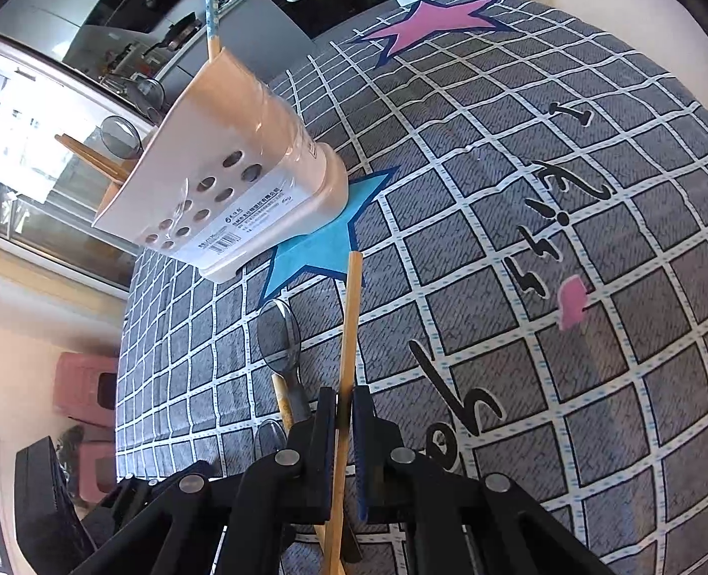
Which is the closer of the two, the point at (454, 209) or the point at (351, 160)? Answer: the point at (454, 209)
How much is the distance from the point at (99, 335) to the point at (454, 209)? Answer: about 142.8 cm
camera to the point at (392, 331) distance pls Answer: about 15.8 cm
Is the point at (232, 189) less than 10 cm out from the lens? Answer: no
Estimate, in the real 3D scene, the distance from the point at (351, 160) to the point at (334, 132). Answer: about 5.4 cm
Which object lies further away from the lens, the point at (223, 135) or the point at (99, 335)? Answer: the point at (99, 335)
